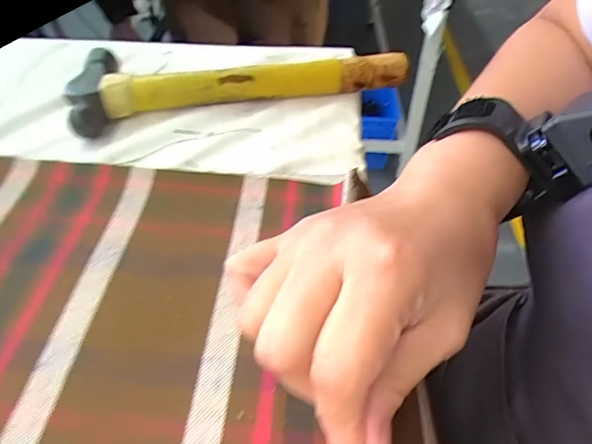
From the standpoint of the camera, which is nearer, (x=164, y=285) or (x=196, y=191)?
(x=164, y=285)

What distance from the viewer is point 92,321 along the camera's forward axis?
202 millimetres

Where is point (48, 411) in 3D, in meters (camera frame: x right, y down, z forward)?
(-0.101, 0.077, 0.176)

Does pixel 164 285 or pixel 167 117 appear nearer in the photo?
pixel 164 285

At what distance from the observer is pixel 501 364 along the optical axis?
259mm

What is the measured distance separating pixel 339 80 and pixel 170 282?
222 mm

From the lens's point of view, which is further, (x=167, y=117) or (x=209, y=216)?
(x=167, y=117)

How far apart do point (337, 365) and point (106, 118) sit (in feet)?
0.905

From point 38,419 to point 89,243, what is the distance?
9.6 cm

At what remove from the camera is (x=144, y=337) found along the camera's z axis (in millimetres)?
200

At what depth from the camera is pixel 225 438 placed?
0.169m

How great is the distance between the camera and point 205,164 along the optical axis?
1.001 ft

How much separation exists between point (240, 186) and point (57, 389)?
0.141m

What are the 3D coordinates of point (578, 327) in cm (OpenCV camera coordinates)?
(11.5, 4.3, 17.5)

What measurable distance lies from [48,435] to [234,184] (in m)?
0.156

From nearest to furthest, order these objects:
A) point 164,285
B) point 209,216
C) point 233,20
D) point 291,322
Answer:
point 291,322 → point 164,285 → point 209,216 → point 233,20

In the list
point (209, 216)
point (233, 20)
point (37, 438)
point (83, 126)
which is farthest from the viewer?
point (233, 20)

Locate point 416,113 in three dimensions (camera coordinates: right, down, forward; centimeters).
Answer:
(39.0, -35.0, 139.4)

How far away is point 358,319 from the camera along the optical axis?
13.8cm

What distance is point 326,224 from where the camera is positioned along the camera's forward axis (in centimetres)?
16.6

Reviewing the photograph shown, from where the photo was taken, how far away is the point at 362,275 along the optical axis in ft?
0.462

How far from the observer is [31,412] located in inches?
6.92

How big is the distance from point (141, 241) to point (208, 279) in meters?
0.047
